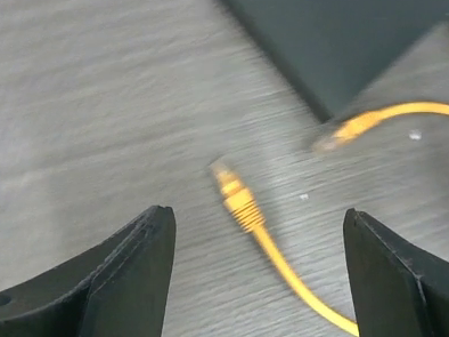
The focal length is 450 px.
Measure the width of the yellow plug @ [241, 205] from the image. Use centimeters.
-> 1.5 cm
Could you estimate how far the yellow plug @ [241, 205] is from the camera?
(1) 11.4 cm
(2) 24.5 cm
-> 2
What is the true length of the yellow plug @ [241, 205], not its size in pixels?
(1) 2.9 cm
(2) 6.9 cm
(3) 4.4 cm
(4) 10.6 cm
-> 3
